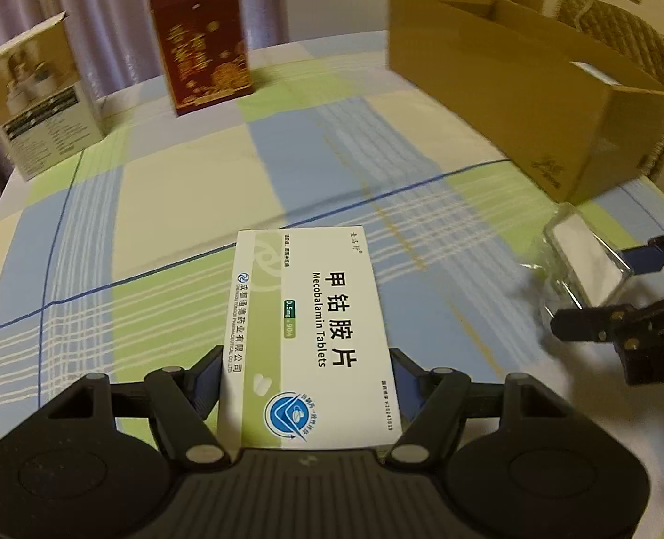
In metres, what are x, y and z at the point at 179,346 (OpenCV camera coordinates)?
(-0.093, 0.047, 0.195)

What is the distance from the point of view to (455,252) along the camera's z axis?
0.780 ft

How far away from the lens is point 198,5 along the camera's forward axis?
0.928 feet

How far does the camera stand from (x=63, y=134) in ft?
1.037

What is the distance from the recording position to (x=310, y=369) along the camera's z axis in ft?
0.429

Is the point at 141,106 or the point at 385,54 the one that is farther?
the point at 385,54

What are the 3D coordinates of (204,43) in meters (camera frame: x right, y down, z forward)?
(-0.141, -0.260, 0.321)

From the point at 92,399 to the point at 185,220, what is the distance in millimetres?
210

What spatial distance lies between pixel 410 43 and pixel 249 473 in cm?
46.8

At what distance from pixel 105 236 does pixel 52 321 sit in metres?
0.089

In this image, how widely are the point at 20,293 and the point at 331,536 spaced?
32.2 centimetres

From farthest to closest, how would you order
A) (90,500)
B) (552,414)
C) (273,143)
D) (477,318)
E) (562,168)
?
(273,143), (562,168), (477,318), (552,414), (90,500)

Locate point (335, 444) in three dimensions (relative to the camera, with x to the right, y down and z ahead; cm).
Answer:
(0.2, 6.1, 11.2)

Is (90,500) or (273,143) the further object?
(273,143)

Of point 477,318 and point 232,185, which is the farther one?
point 232,185

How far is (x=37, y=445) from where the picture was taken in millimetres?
45

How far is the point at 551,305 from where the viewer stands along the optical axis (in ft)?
0.549

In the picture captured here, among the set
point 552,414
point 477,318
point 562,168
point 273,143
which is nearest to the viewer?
point 552,414

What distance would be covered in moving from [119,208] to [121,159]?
0.093 metres

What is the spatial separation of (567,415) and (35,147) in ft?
1.701

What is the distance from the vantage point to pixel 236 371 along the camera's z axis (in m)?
0.128

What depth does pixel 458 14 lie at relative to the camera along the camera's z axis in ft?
0.886

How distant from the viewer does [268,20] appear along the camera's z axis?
3.753 ft
